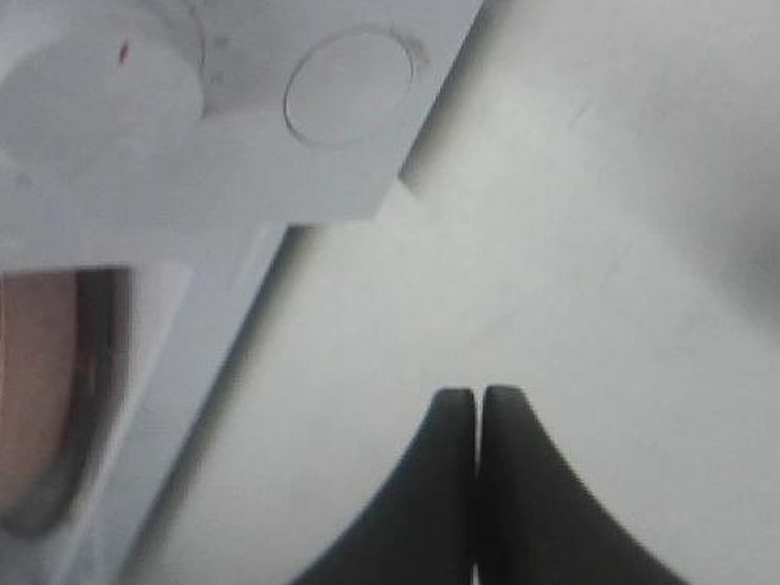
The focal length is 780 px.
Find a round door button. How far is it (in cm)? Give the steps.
Position in the image: (348, 88)
Endpoints: (286, 118), (410, 56)
Apparent span = sqrt((410 - 286)^2 + (118 - 56)^2) = 139 px
Real span: about 3.4 cm
Depth = focal length * real span / apparent span = 780 * 3.4 / 139 = 19.1 cm
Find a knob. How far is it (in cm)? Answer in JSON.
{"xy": [76, 91], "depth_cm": 13.6}
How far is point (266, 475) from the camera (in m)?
0.31
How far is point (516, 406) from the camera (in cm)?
11.0
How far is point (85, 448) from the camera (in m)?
0.31
